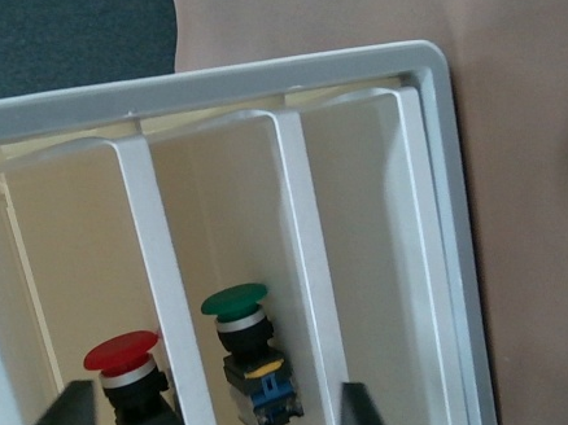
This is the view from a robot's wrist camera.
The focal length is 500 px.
Operator: Sliding the red-capped button @ (125, 355) straight sideways out of the frame, which way is the longer trip, left or right?
Robot: right
Operator: If this image were spun half a turn, would the gripper appear right of the red-capped button @ (125, 355)?
Robot: no
